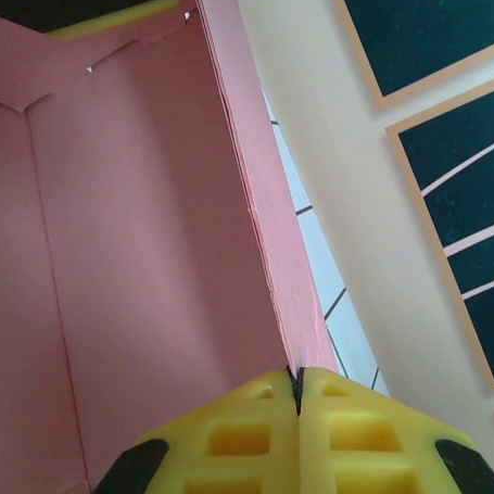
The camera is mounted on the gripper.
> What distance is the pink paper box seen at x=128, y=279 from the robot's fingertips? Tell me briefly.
The fingertips are 10.9 cm from the pink paper box seen at x=128, y=279.
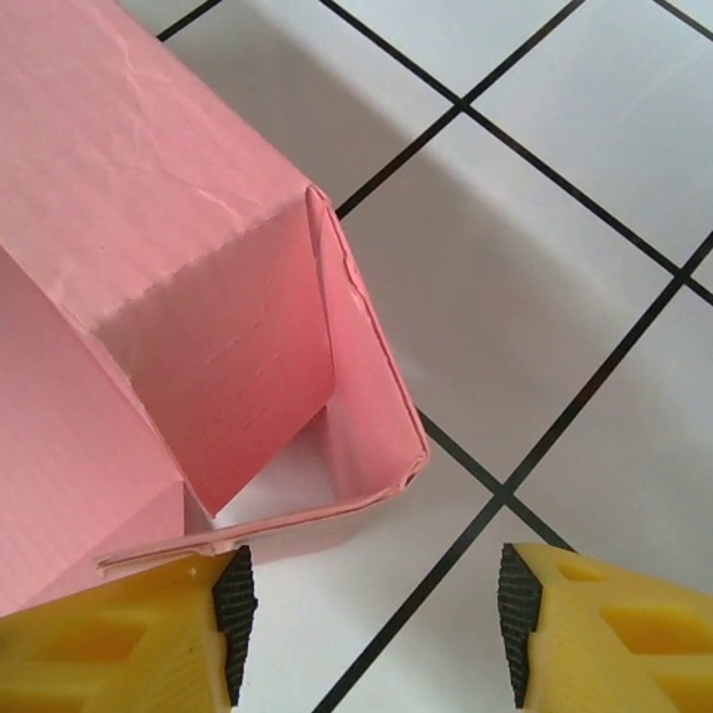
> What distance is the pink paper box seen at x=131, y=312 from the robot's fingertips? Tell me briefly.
The fingertips are 5.5 cm from the pink paper box seen at x=131, y=312.
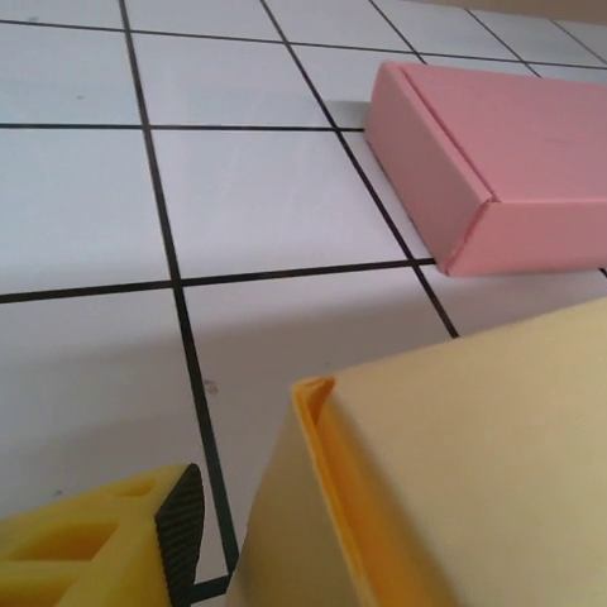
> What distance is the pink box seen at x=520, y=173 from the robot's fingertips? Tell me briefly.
The fingertips are 16.1 cm from the pink box seen at x=520, y=173.
